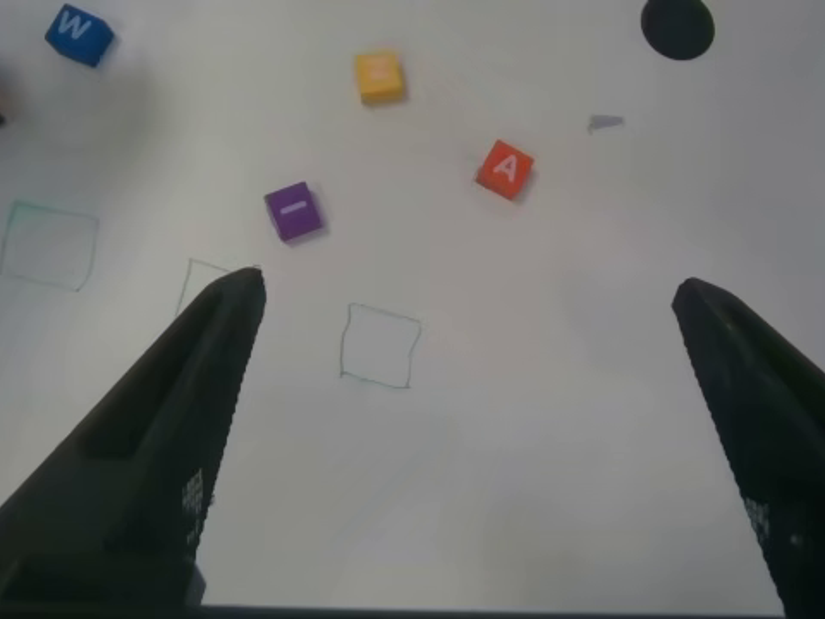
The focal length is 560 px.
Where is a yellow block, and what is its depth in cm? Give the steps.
Position in the image: (378, 67)
Edges: (375, 52), (384, 101)
Span in the image = √((384 - 375)² + (101 - 52)²) = 50 px
True span ≈ 3.4 cm
Distance from the camera = focal length × true span / span in the image = 560 × 3.4 / 50 = 38.1 cm
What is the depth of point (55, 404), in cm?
35.3
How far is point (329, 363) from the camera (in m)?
0.372
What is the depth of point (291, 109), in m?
0.393
